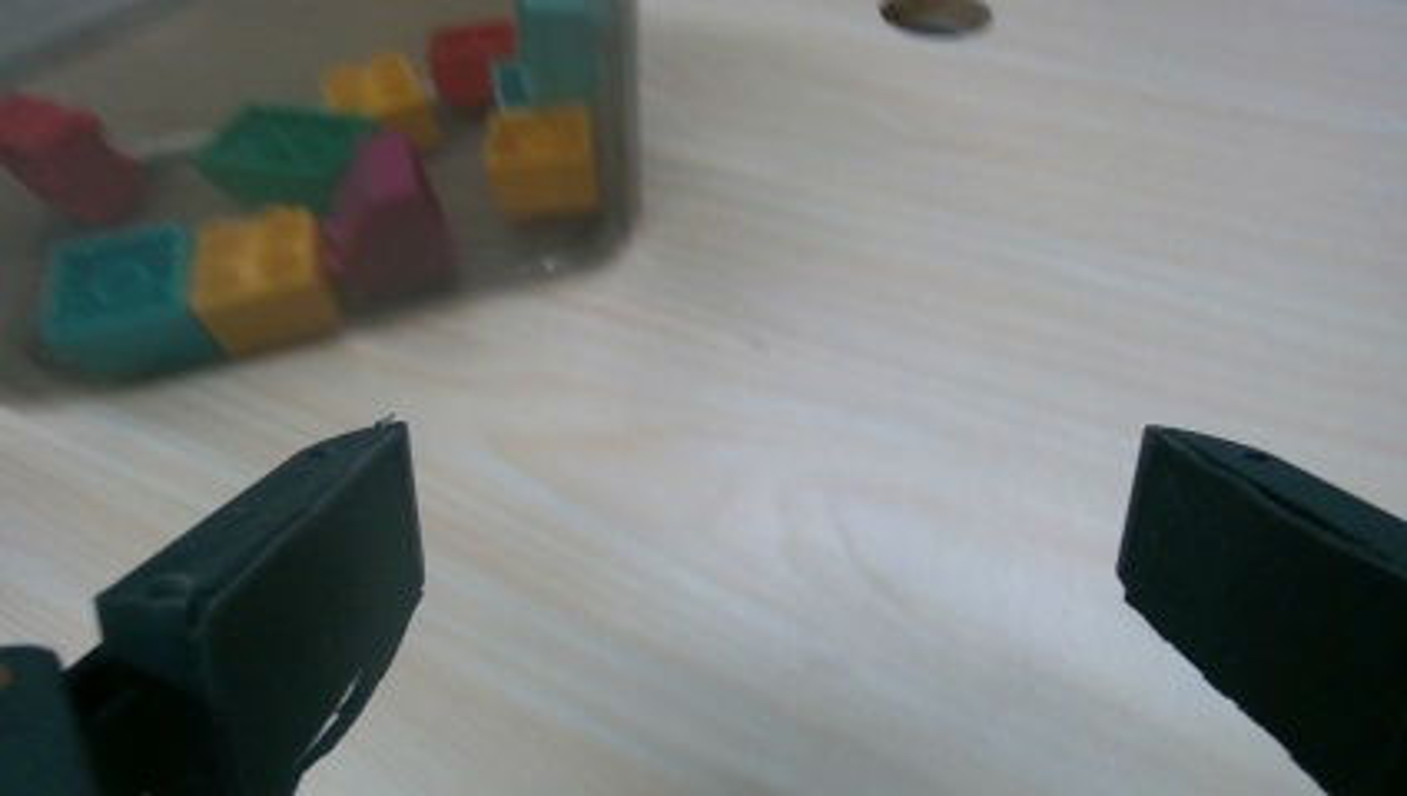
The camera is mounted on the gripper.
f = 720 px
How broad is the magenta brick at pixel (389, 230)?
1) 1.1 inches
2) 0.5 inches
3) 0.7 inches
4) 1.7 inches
1)
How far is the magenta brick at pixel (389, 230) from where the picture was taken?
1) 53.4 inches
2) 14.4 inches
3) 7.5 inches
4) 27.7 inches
3)
